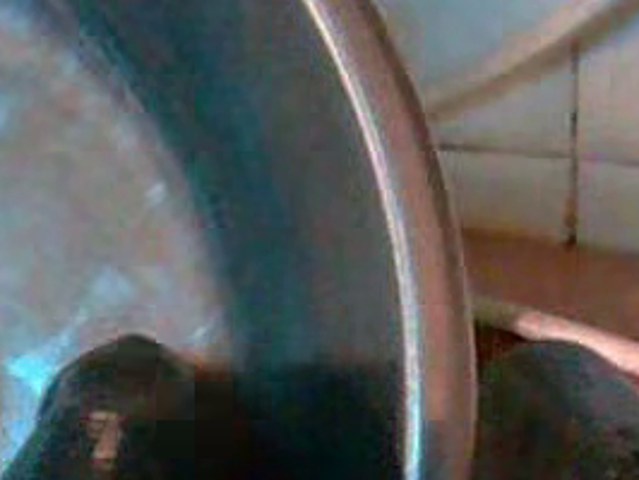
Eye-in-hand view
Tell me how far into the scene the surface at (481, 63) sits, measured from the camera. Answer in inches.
15.3
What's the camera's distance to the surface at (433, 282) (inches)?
3.3
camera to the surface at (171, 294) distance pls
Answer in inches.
4.5
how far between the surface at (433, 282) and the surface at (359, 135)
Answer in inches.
0.6
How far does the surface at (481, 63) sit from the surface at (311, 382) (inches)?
12.1
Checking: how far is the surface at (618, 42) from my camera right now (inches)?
14.2
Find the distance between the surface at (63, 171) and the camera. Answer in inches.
4.7
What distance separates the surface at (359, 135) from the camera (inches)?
3.5
